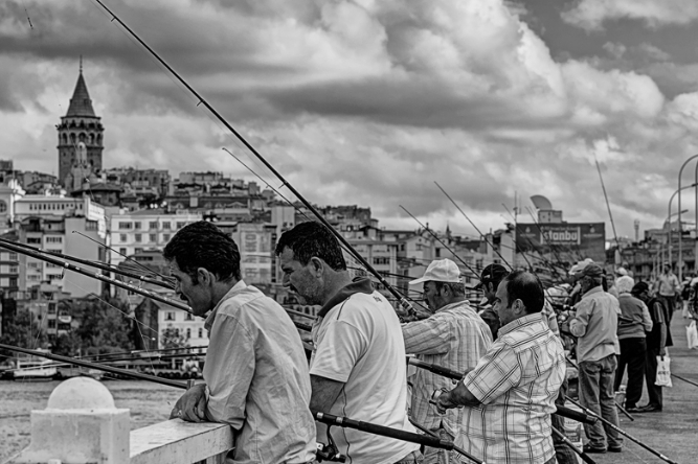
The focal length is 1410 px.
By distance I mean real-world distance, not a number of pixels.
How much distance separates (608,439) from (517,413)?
716 cm

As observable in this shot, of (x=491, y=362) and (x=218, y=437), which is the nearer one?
(x=218, y=437)

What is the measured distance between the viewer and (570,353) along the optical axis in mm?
14764

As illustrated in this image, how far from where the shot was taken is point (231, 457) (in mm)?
4468

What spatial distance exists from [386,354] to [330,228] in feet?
2.47

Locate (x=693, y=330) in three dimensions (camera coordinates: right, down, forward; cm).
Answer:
(651, 187, 2643)

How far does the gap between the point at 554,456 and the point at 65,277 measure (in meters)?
2.77

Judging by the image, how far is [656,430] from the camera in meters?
14.4

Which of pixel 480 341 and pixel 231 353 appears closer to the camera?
pixel 231 353

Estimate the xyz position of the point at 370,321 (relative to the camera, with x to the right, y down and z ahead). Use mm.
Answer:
(76, 311, 4887)

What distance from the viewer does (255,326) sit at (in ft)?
13.7

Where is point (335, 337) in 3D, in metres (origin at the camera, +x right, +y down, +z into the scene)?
(-0.05, 0.36, 4.81)

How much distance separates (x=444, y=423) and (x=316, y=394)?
2.94 m

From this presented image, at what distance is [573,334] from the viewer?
1313 centimetres

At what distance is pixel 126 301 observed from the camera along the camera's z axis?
836 centimetres

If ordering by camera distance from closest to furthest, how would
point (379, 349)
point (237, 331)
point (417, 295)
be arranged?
point (237, 331) → point (379, 349) → point (417, 295)

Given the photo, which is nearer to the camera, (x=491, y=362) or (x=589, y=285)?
(x=491, y=362)

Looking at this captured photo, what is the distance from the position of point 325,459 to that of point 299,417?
2.43ft

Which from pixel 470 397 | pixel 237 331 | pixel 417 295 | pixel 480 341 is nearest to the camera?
pixel 237 331

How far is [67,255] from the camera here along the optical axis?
5998mm

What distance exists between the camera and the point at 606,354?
12870 mm

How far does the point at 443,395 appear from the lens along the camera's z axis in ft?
19.7

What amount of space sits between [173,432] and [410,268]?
12.9 meters
